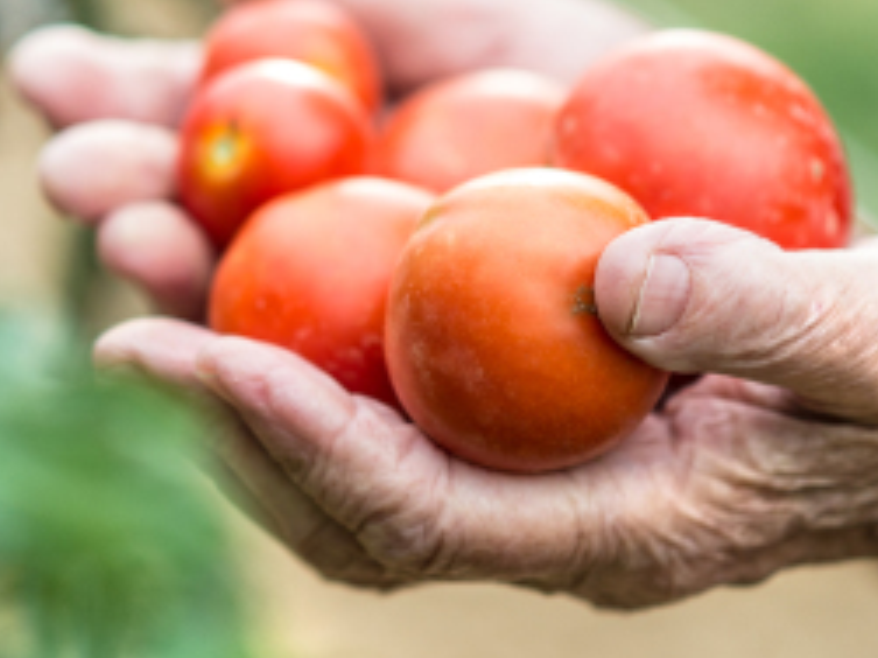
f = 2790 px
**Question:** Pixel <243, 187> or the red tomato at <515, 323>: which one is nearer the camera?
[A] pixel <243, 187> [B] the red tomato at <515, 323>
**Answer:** B

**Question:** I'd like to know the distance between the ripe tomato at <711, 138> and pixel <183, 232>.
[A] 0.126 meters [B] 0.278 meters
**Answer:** A

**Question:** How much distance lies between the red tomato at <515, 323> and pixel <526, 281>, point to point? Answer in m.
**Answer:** 0.008 meters.

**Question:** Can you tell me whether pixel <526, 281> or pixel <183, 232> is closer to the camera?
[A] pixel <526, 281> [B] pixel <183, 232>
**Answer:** A

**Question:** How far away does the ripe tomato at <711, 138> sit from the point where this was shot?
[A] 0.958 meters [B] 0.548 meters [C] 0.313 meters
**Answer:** B

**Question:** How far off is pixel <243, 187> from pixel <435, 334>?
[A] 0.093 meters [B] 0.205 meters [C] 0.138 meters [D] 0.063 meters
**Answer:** A

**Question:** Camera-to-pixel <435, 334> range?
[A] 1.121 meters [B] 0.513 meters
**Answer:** B

